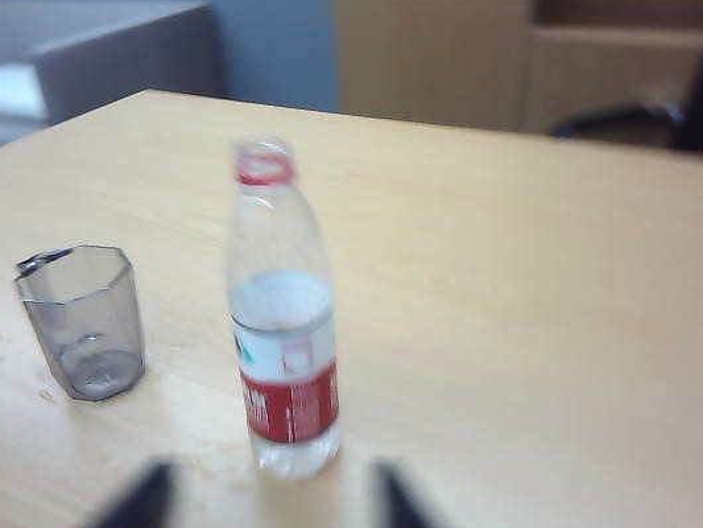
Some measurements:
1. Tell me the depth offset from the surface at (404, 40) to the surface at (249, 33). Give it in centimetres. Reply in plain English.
The surface at (249, 33) is farther by 63.6 centimeters.
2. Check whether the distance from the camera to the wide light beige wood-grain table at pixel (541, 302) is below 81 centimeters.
yes
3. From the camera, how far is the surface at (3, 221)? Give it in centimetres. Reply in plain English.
About 75.3 centimeters from the camera.
